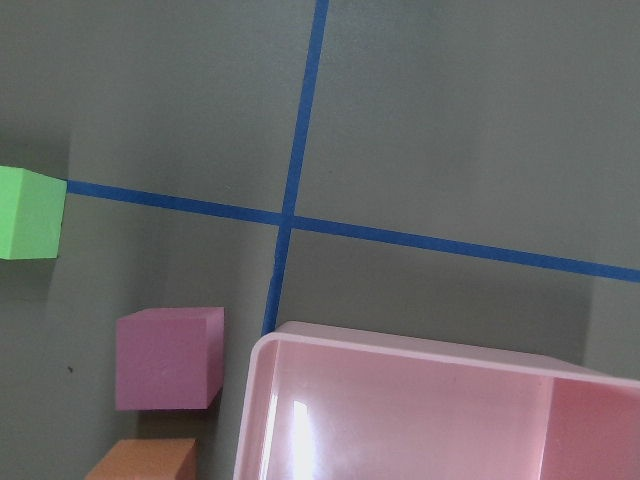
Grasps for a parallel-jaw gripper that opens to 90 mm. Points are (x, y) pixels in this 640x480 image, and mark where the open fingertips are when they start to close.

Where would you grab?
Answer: [[175, 292], [179, 414]]

